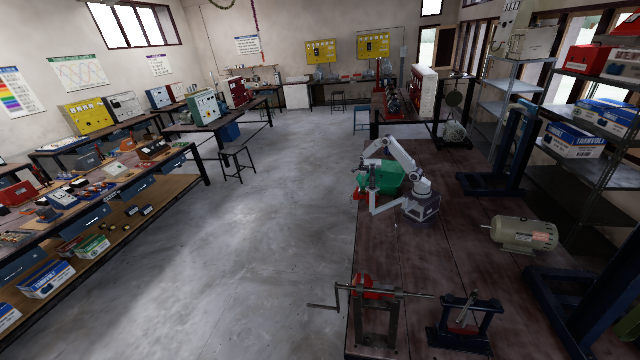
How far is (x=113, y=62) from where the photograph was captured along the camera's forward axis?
551.0 cm

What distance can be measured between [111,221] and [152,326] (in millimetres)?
1824

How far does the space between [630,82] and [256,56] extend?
26.789 feet

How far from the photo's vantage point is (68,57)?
4.697 m

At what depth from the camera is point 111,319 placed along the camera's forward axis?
2175mm

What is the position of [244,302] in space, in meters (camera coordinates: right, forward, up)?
(-0.690, 2.183, -1.119)

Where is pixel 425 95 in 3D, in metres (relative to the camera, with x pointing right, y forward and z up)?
(1.529, 3.463, 1.225)

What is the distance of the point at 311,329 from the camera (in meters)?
1.919

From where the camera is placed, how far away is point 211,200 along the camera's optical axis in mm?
3736

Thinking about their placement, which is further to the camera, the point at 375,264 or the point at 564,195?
the point at 564,195

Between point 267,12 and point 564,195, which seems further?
point 267,12

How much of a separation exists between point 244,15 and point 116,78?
3958 millimetres

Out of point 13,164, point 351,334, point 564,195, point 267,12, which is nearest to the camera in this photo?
point 351,334

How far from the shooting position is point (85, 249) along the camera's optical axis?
2502mm

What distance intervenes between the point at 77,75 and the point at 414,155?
6617 millimetres

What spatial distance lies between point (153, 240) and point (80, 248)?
2.208 feet

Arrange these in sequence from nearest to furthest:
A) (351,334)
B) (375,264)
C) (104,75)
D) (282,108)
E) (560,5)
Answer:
1. (351,334)
2. (375,264)
3. (560,5)
4. (104,75)
5. (282,108)

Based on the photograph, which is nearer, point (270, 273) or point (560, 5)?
point (270, 273)

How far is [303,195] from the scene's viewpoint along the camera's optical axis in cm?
358.8

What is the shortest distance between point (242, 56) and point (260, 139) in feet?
12.415

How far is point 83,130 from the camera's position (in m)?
4.758

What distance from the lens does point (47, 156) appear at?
4053 millimetres

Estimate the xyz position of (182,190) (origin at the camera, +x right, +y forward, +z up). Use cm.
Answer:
(-214.9, 373.4, -16.4)
